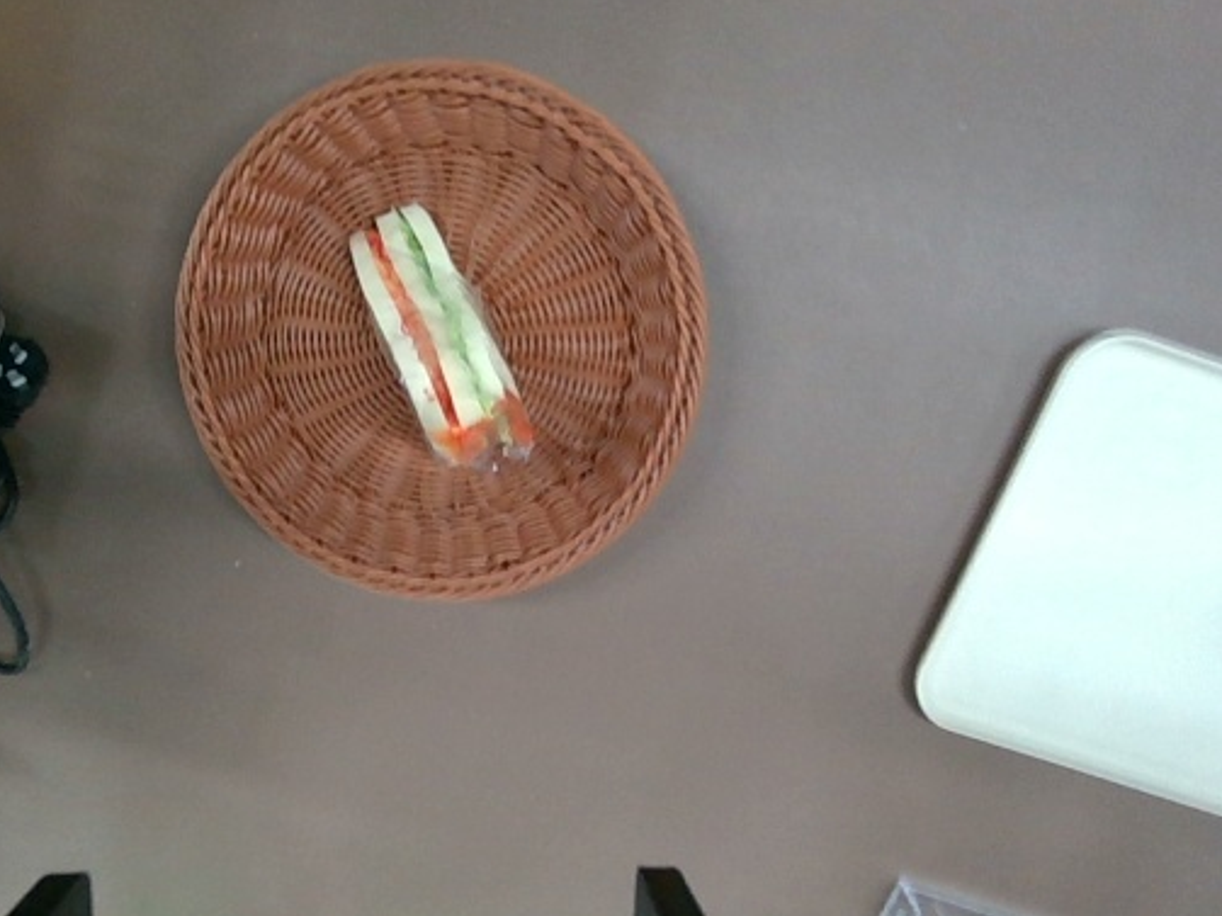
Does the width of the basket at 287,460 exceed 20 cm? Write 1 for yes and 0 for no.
1
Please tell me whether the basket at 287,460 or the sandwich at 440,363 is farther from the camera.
That's the basket.
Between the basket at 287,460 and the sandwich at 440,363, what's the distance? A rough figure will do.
Looks like 6 in.
